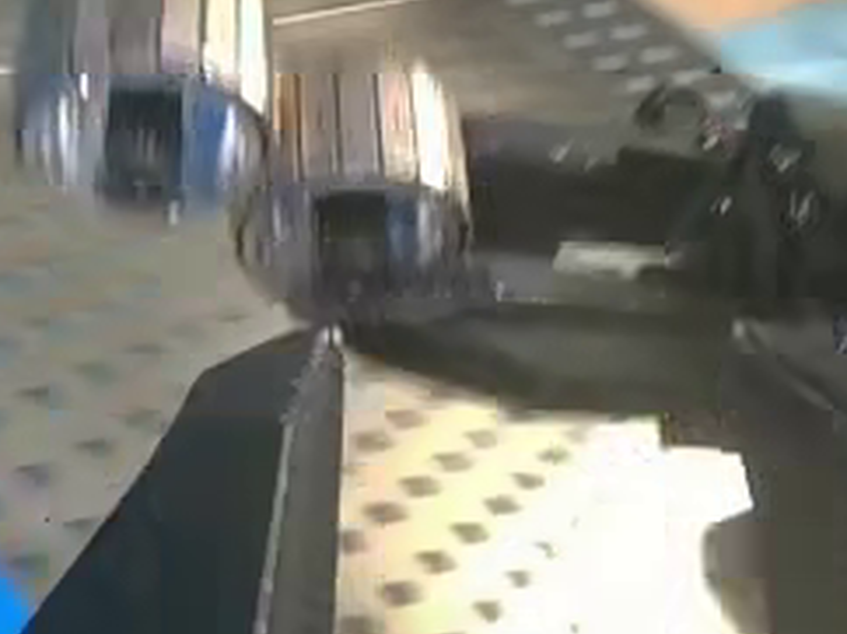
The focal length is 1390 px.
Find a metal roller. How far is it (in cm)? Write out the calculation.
Pixel: (141, 82)
Endpoints: (15, 80), (267, 80)
Size in the image = 267 − 15 = 252 px
Real size ≈ 3.2 cm
Depth = focal length × real size ÷ size in the image = 1390 × 3.2 ÷ 252 = 17.7 cm
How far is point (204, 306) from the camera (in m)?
0.314
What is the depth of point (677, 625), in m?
0.303
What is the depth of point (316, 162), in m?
0.186
